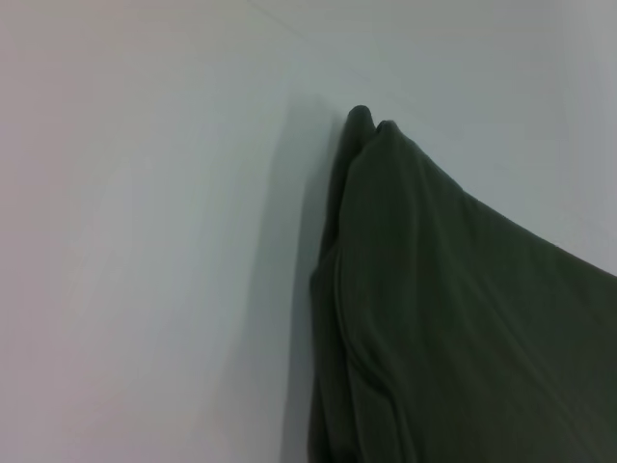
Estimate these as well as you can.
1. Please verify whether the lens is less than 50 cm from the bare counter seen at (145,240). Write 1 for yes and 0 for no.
1
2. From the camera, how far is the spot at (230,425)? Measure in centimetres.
19.3 cm
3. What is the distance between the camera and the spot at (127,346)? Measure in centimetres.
18.4 cm
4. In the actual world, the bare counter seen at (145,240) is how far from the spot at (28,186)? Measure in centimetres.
4.0 cm
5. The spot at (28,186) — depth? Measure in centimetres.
18.9 cm
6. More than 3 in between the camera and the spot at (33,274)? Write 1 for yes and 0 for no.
1
